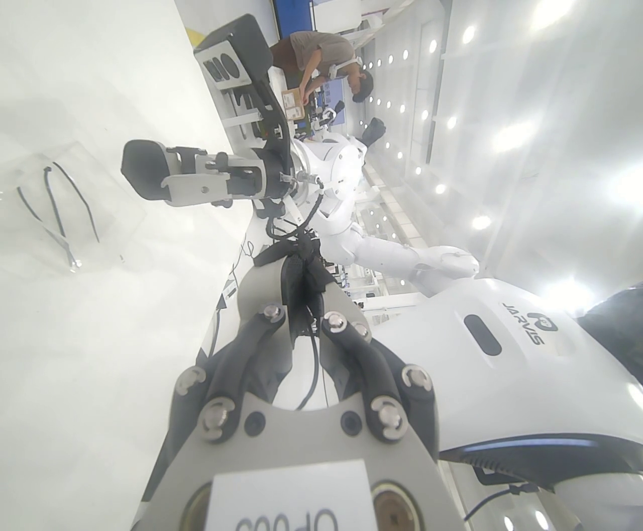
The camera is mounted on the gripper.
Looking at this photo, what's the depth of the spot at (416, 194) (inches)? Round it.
The depth is 227 inches.
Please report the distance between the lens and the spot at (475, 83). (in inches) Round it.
About 156 inches.
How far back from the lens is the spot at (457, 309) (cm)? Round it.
I'd estimate 40 centimetres.
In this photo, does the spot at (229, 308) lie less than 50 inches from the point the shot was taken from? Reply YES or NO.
NO
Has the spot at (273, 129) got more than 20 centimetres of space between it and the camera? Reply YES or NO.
YES
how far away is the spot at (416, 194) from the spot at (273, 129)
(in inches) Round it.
roughly 252 inches
